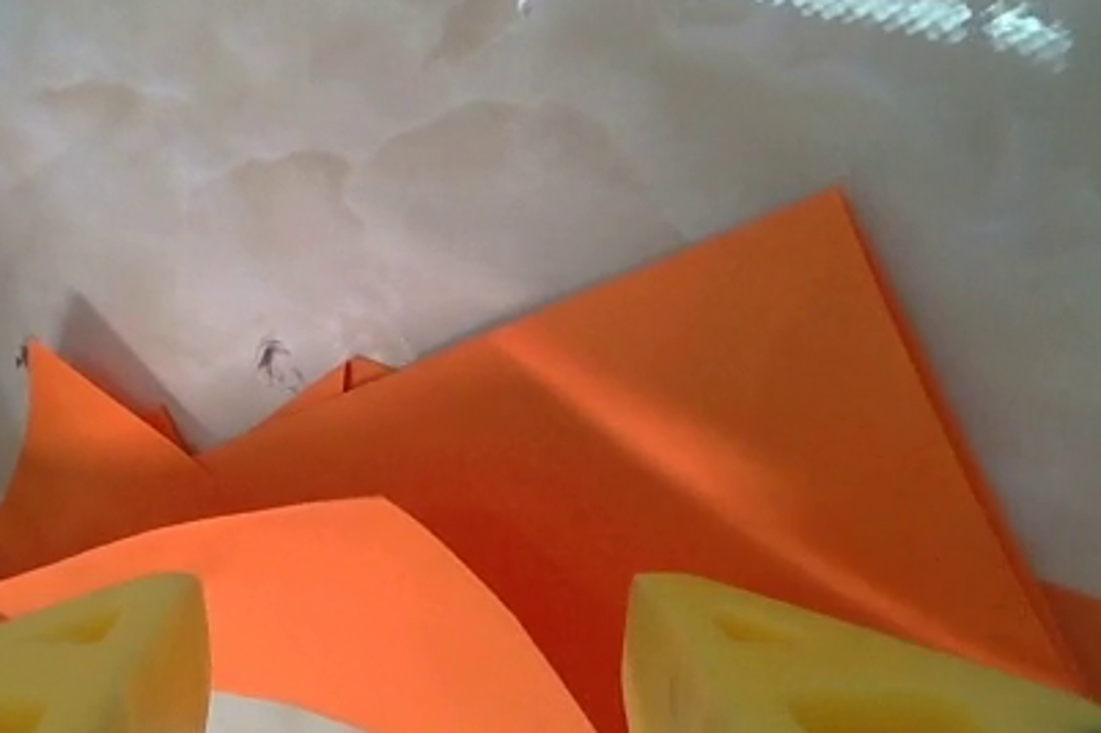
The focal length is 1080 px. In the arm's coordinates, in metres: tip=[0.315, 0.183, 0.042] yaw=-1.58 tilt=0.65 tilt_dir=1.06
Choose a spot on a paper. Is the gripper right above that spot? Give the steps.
Paper: at (687, 426)
Where the gripper would land: (582, 496)
Error right in the picture: about 0.012 m
Error up in the picture: about 0.011 m
Picture right, in the arm's axes = (cos(yaw), sin(yaw)) = (cos(-1.58), sin(-1.58)) = (-0.009, -1.000)
Picture up, in the arm's axes = (-sin(yaw), cos(yaw)) = (1.000, -0.009)
Move = error right * picture right + error up * picture up = 0.012 * (-0.009, -1.000) + 0.011 * (1.000, -0.009) = (0.011, -0.012) m
Goal = tip + move = (0.315, 0.183) + (0.011, -0.012) = (0.326, 0.171) m
Distance to move = sqrt(0.011^2 + (-0.012)^2) = 0.016 m
Lined up (within 0.02 m)? 0.016 < 0.02, so yes
